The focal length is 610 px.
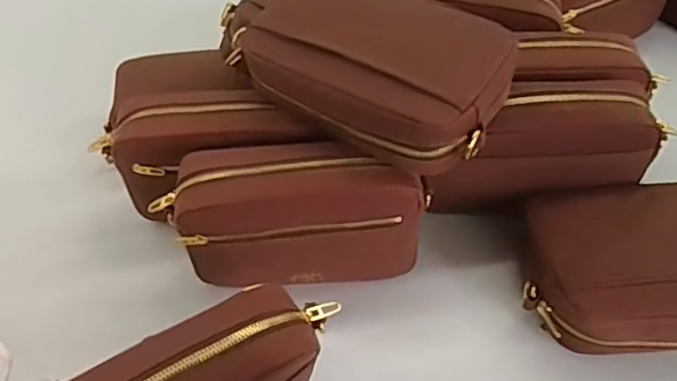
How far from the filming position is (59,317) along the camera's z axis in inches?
21.80

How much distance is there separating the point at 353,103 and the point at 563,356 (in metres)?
0.260

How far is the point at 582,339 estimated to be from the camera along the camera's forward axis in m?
0.453

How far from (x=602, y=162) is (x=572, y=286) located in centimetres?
10.3

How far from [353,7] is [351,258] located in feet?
0.641

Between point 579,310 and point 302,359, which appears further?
point 579,310

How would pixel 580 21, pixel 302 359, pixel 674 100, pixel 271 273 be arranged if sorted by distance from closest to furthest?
1. pixel 302 359
2. pixel 271 273
3. pixel 580 21
4. pixel 674 100

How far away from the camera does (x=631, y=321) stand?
44.6 cm

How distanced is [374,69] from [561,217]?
19.0 centimetres

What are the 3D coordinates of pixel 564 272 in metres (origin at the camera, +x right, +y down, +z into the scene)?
(0.167, 0.061, 0.468)

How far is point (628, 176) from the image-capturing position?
20.32 inches

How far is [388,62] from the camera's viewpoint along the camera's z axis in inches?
17.51

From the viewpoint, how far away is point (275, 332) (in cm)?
37.5

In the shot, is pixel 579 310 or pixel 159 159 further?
pixel 159 159

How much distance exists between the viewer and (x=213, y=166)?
1.521 ft

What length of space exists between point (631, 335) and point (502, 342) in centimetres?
9.8

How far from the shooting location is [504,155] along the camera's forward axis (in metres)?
0.478

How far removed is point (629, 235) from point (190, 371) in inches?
13.47

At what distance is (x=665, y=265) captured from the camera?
18.52 inches

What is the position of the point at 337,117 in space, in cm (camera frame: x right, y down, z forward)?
(-0.1, -5.3, 44.9)

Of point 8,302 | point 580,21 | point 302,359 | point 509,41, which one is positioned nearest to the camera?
point 302,359

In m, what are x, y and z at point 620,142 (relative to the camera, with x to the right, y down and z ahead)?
(0.212, -0.037, 0.479)

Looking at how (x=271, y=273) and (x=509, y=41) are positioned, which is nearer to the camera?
(x=509, y=41)
